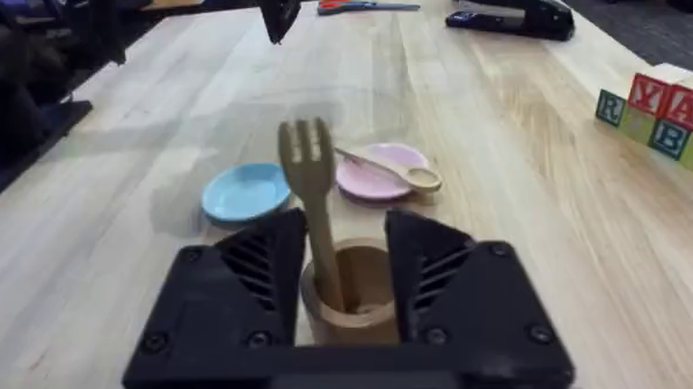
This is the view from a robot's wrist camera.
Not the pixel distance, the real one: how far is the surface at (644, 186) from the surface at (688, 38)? Approx. 310.7 cm
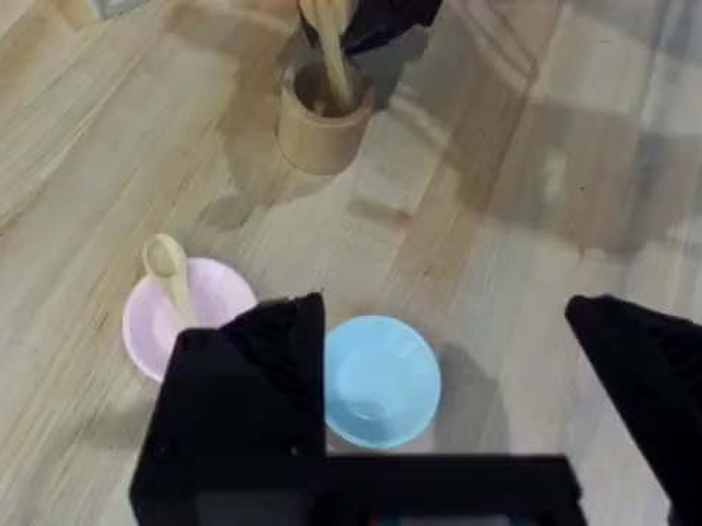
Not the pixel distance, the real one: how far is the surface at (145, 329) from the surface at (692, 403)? Approx. 27.3 cm
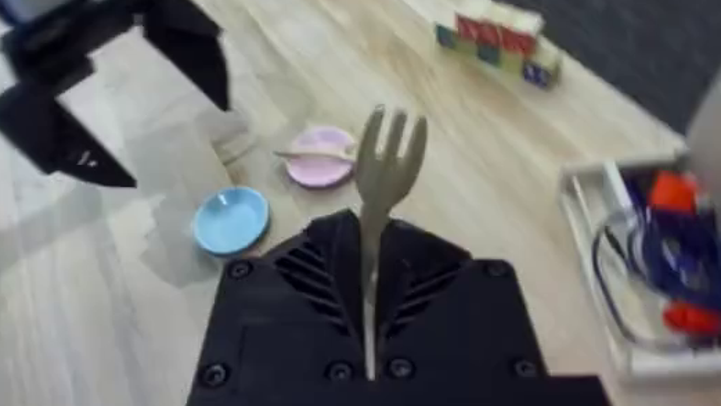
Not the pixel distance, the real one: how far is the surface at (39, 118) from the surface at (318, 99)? Approx. 31.8 cm
